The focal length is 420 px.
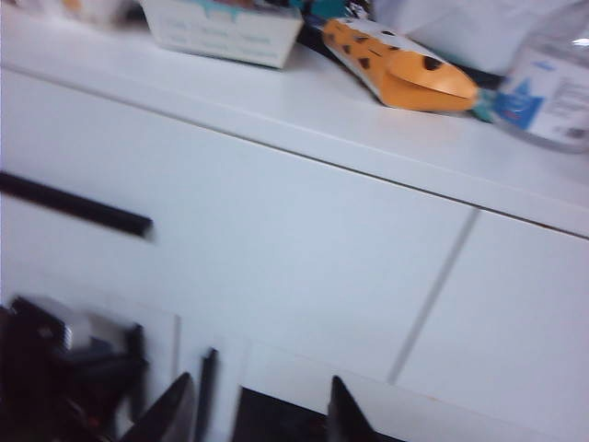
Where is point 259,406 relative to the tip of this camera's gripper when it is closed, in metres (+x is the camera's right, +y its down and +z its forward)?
(-0.032, 0.155, 0.337)

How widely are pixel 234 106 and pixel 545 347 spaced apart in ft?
0.949

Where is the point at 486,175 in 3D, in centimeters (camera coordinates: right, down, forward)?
(12.0, -2.9, 27.1)

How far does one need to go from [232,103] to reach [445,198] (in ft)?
0.509

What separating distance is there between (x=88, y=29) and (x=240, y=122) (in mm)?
177

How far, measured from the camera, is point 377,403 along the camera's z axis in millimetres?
391

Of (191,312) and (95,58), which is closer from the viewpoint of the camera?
(95,58)

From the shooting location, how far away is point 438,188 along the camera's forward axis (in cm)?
27.2

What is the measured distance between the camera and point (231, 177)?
0.301 metres

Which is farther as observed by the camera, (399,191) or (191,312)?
(191,312)

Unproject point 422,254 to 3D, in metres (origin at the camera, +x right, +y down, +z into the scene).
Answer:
(0.088, 0.025, 0.299)

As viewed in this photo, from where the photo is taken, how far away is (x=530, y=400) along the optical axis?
0.348 m

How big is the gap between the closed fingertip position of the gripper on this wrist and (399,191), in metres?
0.206

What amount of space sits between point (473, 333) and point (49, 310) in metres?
0.320

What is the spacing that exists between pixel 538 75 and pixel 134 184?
1.060 feet

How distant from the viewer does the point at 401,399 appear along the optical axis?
38.0cm

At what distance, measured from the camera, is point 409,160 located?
268 millimetres

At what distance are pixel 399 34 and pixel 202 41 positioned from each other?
189 mm

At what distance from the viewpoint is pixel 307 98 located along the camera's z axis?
32.4 cm

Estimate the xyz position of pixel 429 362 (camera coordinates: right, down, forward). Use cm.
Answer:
(10.8, 11.9, 35.1)

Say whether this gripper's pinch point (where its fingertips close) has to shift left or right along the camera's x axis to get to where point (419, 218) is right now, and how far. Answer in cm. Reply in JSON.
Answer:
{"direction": "right", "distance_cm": 9.1}

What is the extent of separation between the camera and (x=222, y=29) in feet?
1.103

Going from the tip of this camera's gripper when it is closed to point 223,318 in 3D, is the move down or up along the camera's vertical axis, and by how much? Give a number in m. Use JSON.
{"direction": "down", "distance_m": 0.051}

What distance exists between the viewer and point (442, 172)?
26.7cm
